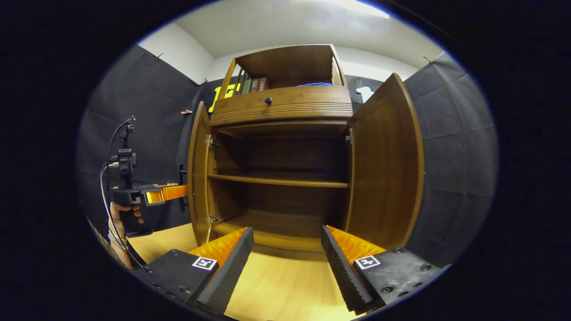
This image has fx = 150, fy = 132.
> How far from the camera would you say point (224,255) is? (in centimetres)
8.1
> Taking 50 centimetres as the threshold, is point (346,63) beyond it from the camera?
Yes.
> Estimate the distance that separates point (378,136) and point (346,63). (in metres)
1.498
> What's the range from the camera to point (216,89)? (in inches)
39.8
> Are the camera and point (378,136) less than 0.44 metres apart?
Yes.
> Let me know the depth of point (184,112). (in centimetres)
91.5
